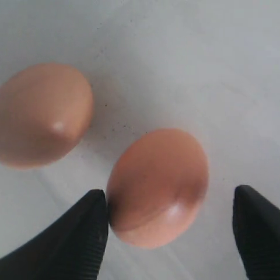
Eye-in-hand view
- In end-effector terms, how much left/right and up/down until the tool tip points at the corner egg @ (x=38, y=113)?
1) right 0.058 metres, down 0.035 metres
2) left 0.058 metres, up 0.035 metres
3) left 0.058 metres, down 0.035 metres
4) right 0.058 metres, up 0.035 metres
- 2
- fingertips to the corner egg @ (x=38, y=113), forward component along the gripper's axis only? In metres, please.
- 0.022 metres
